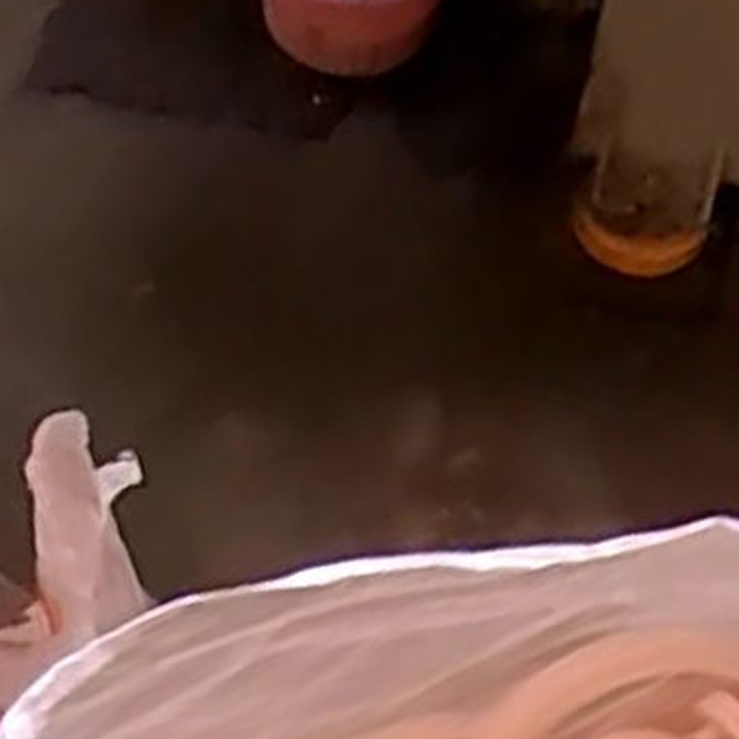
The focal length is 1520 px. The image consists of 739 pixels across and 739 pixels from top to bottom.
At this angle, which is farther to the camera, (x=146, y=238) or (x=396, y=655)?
(x=146, y=238)

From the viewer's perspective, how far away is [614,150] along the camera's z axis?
56.15 inches

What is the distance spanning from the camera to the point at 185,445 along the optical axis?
4.650 feet

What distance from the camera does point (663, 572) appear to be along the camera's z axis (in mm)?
462

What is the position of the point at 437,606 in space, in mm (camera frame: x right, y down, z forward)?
(22, 76, 485)

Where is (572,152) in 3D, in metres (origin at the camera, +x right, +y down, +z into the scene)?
(0.187, -0.198, 1.432)

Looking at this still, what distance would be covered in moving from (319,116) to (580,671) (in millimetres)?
1042

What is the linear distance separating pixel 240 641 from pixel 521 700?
0.103m

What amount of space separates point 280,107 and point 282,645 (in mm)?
1063

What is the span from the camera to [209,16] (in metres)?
1.463

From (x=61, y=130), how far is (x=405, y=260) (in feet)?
1.140

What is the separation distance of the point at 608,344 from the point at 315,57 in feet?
1.278

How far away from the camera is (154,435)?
1419 mm

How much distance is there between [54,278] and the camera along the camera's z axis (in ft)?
4.787

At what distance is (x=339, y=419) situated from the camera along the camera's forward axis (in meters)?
1.429

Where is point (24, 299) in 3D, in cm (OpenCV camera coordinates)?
(-32.7, -6.5, 144.9)

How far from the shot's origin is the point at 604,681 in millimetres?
519

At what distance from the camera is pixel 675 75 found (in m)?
1.375

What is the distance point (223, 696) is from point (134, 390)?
3.155 feet

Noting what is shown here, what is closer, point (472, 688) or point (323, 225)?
point (472, 688)
